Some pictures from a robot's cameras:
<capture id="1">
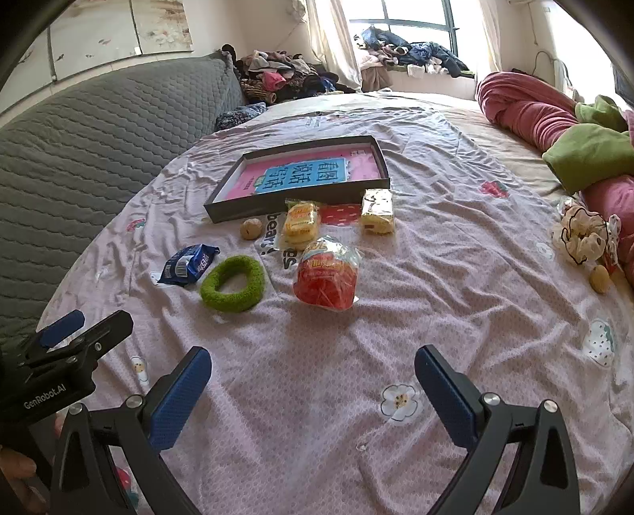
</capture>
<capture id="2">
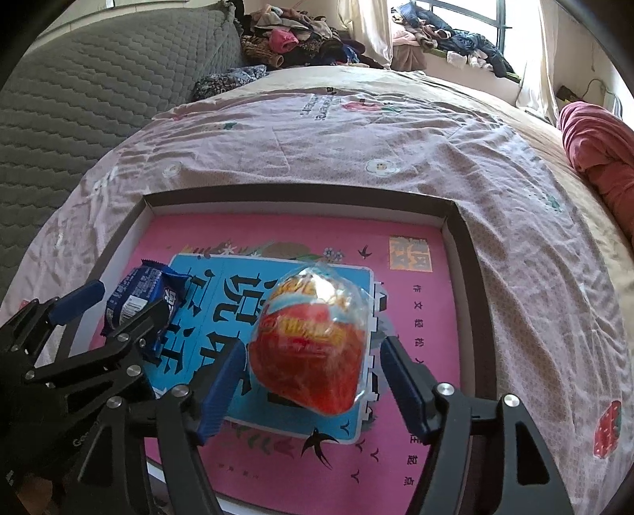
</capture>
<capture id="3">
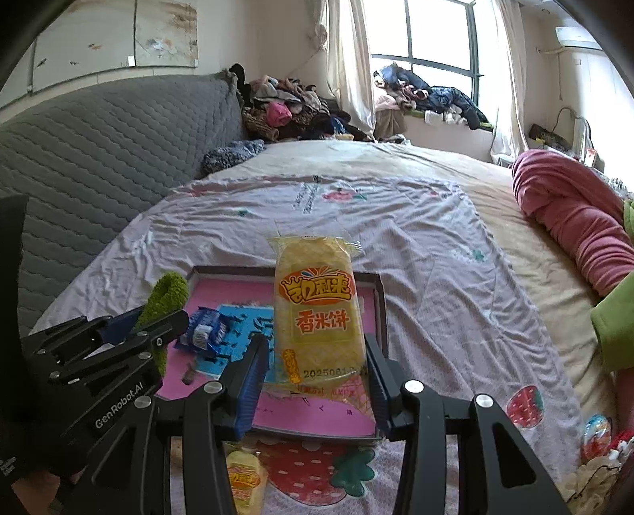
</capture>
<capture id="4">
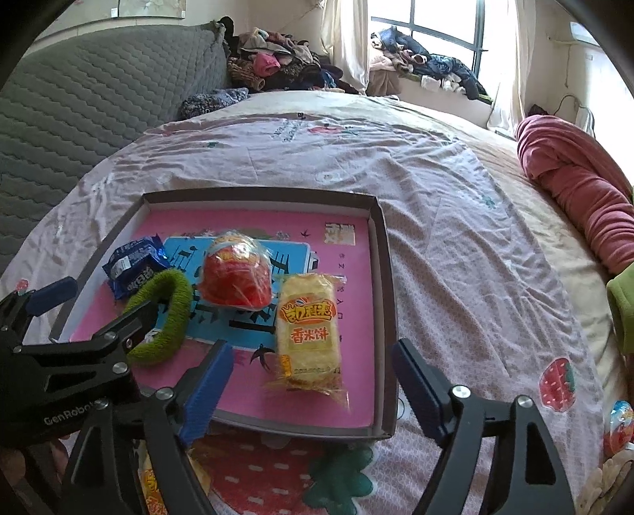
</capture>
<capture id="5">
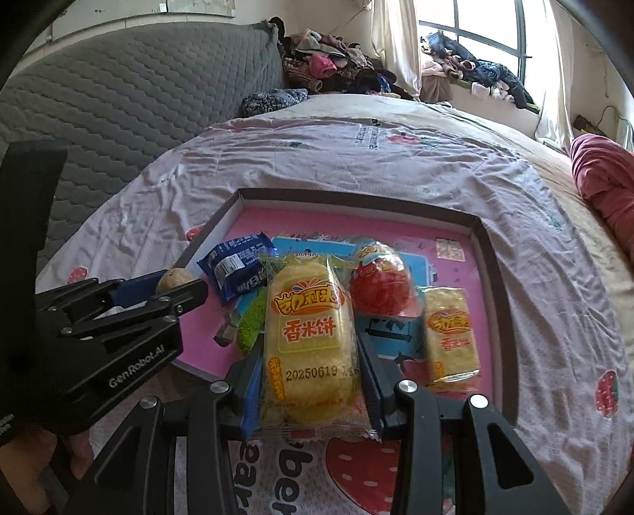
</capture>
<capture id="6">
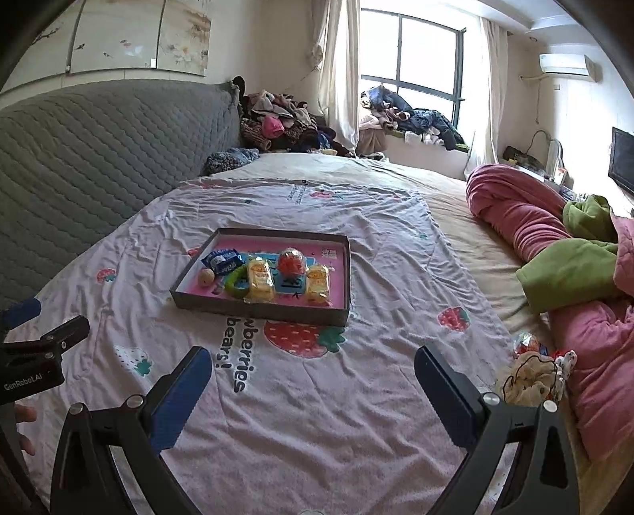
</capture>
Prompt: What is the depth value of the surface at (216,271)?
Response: around 43.4 cm

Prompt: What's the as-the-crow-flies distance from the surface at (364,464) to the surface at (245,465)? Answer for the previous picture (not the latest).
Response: around 8.2 cm

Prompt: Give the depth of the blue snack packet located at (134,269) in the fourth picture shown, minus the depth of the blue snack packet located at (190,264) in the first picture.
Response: -9.6 cm

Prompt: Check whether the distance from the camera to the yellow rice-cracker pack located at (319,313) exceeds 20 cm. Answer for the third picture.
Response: no

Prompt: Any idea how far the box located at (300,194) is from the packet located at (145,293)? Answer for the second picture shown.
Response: around 14.3 cm

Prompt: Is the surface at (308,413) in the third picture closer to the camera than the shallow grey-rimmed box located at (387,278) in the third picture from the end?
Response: no

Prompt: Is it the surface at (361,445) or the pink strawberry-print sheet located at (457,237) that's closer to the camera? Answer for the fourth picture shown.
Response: the surface at (361,445)

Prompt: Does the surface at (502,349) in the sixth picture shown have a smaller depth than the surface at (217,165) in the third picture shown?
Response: yes

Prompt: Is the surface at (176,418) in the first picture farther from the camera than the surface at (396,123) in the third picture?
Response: no

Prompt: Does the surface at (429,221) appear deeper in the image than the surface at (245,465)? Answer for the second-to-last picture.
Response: yes

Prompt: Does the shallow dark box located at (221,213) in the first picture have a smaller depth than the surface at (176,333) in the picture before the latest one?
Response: no

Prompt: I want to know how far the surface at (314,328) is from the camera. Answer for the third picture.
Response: around 10.1 cm

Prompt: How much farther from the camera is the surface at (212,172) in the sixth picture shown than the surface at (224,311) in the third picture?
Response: 88.3 cm

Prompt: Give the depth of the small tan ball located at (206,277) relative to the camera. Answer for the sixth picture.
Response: around 40.8 cm

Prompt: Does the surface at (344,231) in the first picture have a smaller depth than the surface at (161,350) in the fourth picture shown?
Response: no

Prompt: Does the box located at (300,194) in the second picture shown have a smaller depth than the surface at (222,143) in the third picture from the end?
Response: yes

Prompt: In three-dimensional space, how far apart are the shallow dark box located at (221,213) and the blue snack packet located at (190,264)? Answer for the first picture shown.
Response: around 13.3 cm

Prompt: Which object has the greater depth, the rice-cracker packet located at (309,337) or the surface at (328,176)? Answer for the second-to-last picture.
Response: the surface at (328,176)

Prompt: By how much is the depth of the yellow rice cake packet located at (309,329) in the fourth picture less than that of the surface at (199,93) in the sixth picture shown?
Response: 95.8 cm

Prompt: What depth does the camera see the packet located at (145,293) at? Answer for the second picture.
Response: around 13.9 cm

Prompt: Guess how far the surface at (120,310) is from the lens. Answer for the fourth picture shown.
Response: around 17.7 cm

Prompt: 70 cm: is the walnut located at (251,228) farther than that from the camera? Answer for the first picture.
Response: no

